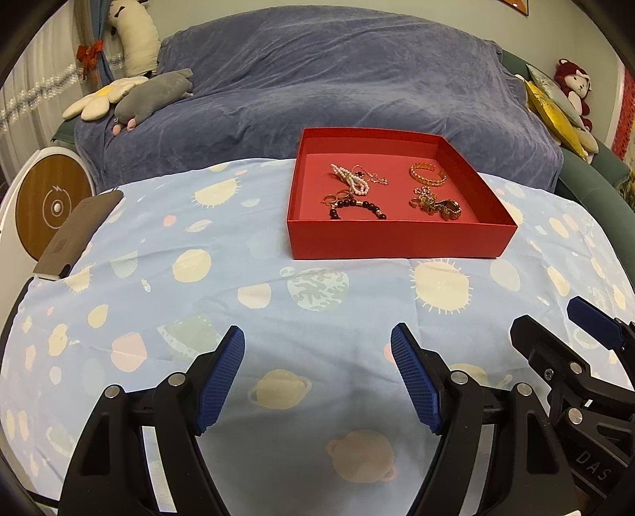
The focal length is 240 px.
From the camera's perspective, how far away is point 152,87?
675 millimetres

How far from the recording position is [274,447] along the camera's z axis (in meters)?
0.132

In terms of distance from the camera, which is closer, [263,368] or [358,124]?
[263,368]

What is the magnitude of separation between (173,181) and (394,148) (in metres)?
0.381

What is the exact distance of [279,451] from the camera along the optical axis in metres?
0.130

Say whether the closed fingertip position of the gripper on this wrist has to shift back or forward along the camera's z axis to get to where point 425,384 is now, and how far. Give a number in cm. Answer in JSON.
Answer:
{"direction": "back", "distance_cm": 5.5}

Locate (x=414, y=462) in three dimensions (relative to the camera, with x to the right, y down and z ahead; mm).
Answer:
(66, 135, 121)

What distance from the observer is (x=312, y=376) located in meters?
0.168

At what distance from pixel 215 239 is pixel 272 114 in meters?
0.612

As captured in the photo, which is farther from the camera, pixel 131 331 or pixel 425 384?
pixel 131 331

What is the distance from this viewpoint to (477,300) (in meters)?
0.204

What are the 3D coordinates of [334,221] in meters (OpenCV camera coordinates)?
(0.013, -0.038, 0.201)

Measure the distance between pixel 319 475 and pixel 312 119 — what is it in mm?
821

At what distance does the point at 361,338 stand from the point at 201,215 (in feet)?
0.802

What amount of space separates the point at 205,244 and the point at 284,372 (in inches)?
6.59

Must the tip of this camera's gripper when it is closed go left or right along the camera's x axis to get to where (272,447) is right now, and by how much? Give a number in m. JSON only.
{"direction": "left", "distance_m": 0.032}

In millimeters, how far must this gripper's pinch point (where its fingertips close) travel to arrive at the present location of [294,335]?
64

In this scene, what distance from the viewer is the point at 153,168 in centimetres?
73.9

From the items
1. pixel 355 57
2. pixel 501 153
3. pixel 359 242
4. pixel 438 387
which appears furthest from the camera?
pixel 355 57

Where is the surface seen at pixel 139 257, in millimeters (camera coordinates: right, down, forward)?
(-218, -11, 240)

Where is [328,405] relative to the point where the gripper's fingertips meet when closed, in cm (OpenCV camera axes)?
(0.7, 6.2, 2.3)

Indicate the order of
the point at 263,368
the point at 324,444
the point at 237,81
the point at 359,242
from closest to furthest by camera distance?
1. the point at 324,444
2. the point at 263,368
3. the point at 359,242
4. the point at 237,81

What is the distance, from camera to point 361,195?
0.306 metres

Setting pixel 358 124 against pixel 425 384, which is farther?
pixel 358 124

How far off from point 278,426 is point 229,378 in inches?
3.46

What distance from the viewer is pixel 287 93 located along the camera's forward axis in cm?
72.3

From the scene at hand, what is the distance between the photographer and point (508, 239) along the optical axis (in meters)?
0.210
